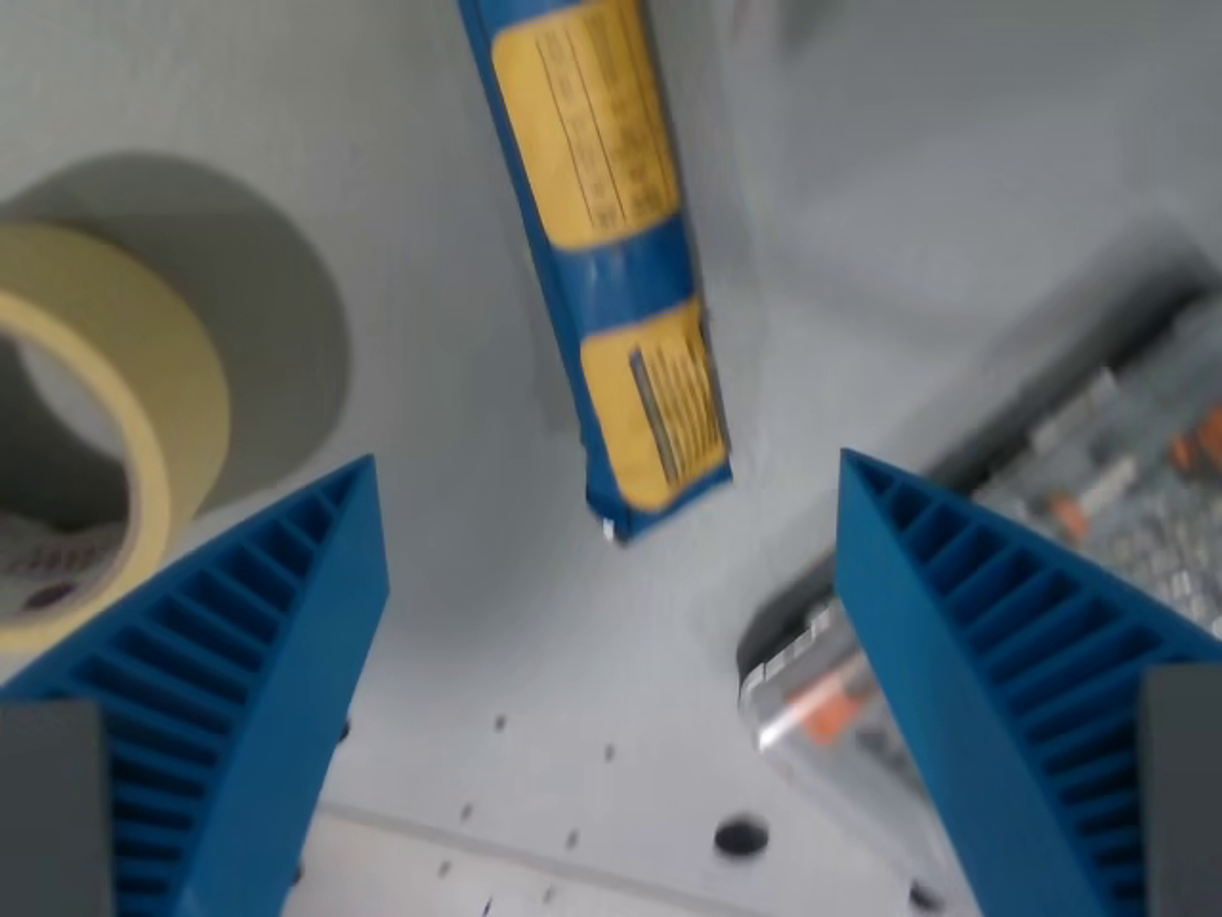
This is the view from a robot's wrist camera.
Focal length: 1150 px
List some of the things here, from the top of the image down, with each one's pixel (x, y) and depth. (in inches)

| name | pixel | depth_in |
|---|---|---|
| blue and yellow tube | [571, 88] | 9.9 |
| masking tape roll | [144, 356] | 10.8 |
| clear plastic case | [1121, 465] | 12.1 |

